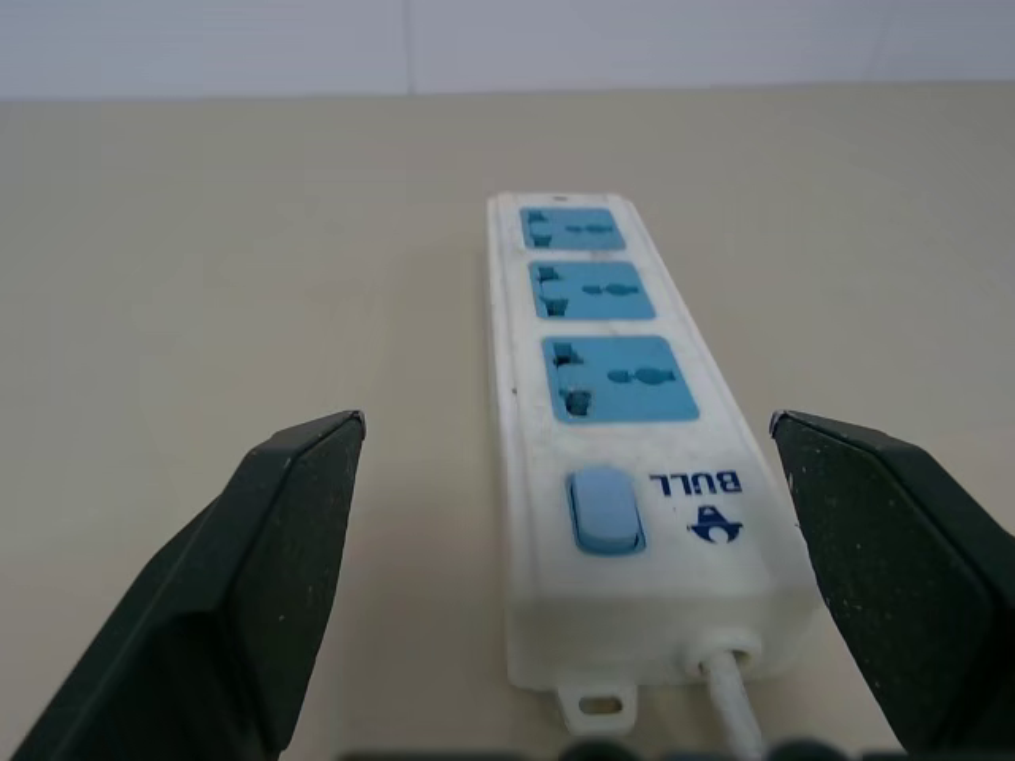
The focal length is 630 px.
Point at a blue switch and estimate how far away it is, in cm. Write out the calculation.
Pixel: (605, 509)
Endpoints: (573, 517), (636, 505)
Size in pixels = √((636 - 573)² + (517 - 505)²) = 64 px
Real size ≈ 1.2 cm
Depth = focal length · real size / size in pixels = 630 · 1.2 / 64 = 11.8 cm
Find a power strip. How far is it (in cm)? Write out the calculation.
Pixel: (611, 444)
Endpoints: (503, 482), (769, 468)
Size in pixels = √((769 - 503)² + (482 - 468)²) = 266 px
Real size ≈ 5.4 cm
Depth = focal length · real size / size in pixels = 630 · 5.4 / 266 = 12.8 cm
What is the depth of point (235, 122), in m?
0.385
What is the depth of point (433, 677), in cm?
12.6
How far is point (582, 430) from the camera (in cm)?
13.2
